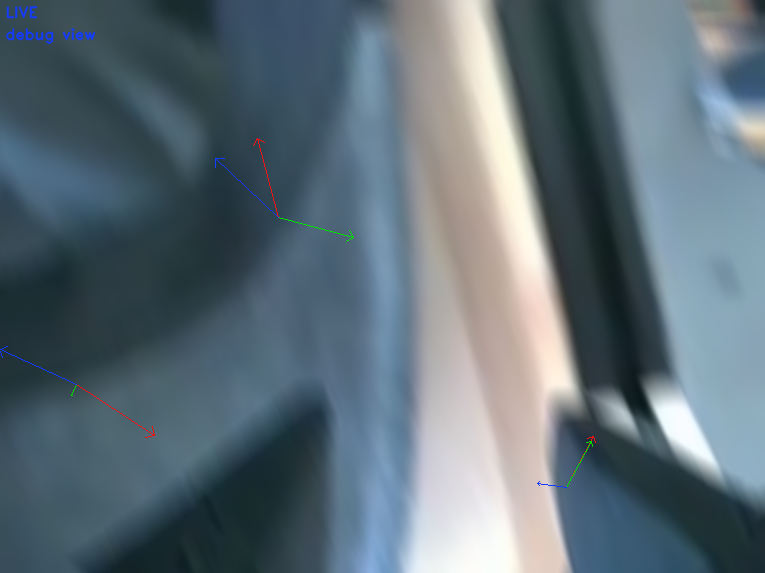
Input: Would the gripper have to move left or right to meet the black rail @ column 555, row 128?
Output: Right.
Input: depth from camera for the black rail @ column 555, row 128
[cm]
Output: About 18.1 centimeters.
